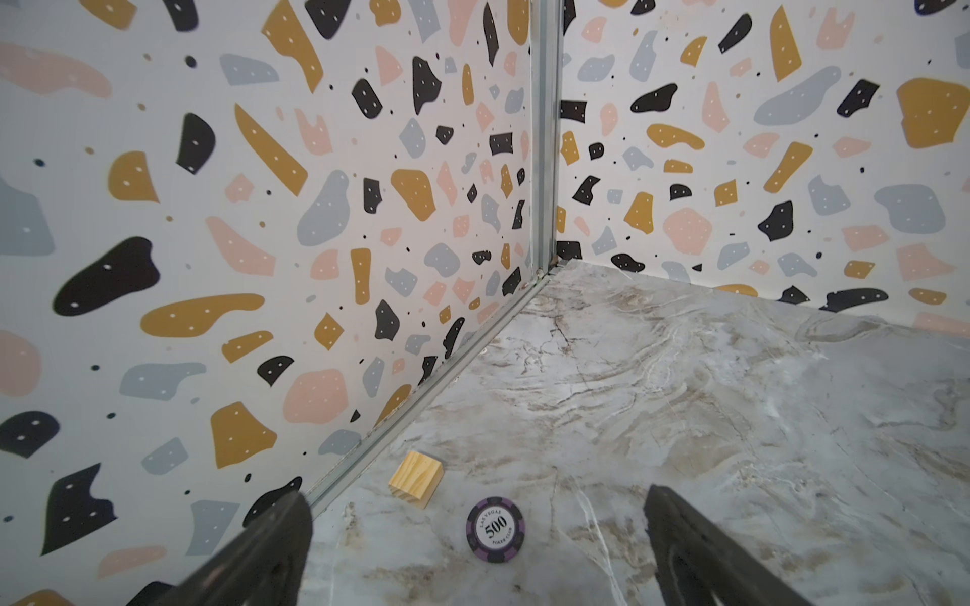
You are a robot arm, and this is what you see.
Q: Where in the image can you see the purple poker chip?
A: (x=494, y=529)
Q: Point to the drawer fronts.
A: no drawer fronts in this image
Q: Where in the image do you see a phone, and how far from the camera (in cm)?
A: no phone in this image
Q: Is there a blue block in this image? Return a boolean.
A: false
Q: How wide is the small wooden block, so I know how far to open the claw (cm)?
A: 3.2 cm
